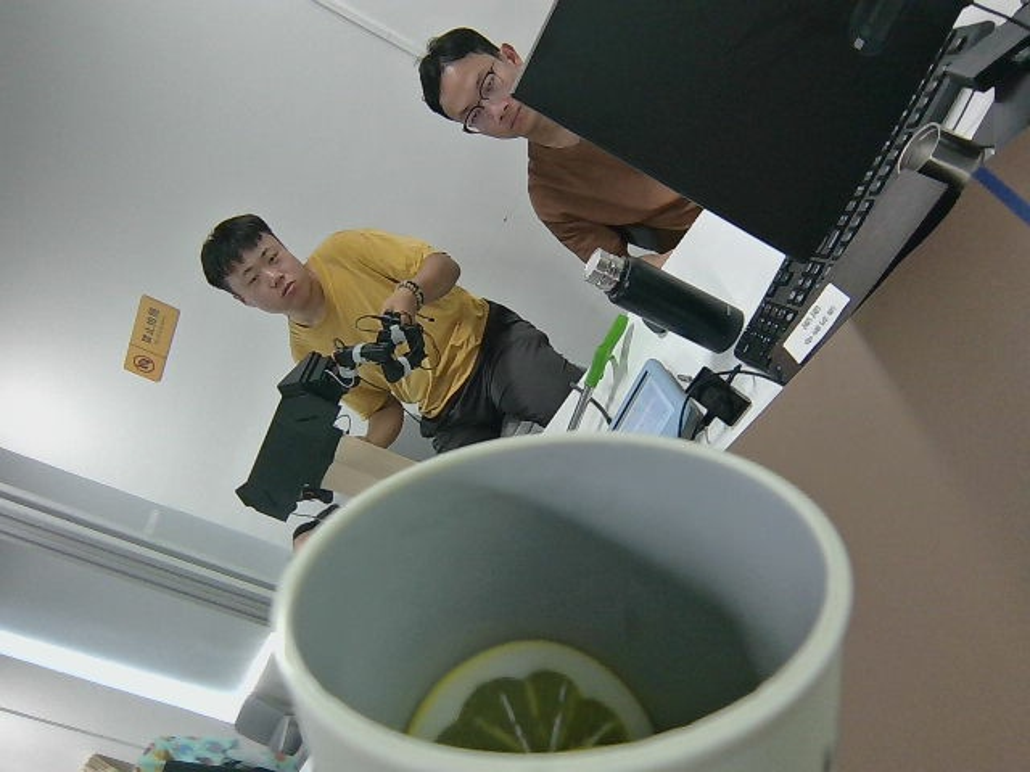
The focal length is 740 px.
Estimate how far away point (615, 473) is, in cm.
15.1
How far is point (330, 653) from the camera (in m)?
0.129
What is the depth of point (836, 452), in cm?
59.9
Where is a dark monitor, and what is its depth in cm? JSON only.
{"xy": [752, 105], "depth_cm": 62.8}
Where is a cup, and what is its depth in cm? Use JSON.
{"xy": [660, 555], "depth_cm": 15.4}
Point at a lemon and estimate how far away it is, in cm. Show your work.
Pixel: (523, 695)
Opposite edges: (427, 696), (633, 696)
Span in the image = 633 - 427 = 206 px
Real span: about 4.6 cm
Depth = focal length * real span / span in the image = 740 * 4.6 / 206 = 16.5 cm
